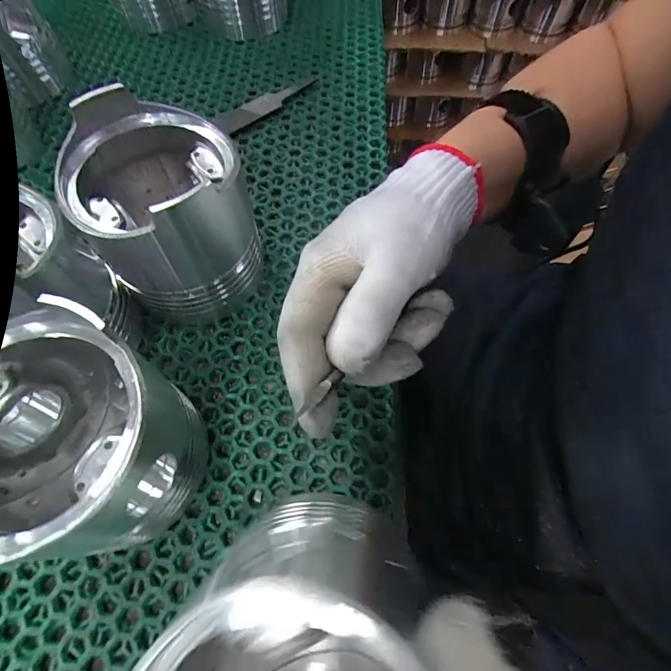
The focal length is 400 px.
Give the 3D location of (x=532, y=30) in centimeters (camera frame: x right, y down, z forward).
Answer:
(36.6, -56.7, 73.6)

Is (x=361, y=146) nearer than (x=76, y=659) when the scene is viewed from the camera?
No

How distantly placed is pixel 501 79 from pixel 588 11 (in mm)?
173

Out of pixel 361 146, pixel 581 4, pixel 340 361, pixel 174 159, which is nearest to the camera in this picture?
pixel 340 361

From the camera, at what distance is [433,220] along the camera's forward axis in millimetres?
183

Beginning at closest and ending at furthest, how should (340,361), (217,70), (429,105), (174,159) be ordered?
(340,361)
(174,159)
(217,70)
(429,105)

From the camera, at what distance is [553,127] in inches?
9.37

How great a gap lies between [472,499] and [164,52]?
0.47 m

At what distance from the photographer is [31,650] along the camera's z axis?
0.17 m

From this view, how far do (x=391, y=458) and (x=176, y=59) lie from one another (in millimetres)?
376

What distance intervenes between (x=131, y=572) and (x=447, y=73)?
93.9 centimetres

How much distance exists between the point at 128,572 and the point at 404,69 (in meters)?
0.92

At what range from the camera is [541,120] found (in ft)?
0.77

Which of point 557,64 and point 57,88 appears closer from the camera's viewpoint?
point 557,64

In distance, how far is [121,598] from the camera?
0.18m

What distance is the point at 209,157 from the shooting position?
205mm

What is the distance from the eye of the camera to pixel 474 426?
352 mm

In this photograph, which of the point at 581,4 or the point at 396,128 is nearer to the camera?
the point at 581,4

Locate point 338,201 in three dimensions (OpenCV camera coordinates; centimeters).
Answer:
(0.2, -9.7, 28.7)

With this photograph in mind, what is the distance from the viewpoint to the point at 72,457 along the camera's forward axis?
0.611ft

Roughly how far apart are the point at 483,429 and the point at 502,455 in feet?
0.10

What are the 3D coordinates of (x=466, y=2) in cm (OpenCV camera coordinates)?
(23.2, -59.0, 70.2)

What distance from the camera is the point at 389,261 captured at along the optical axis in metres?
0.17
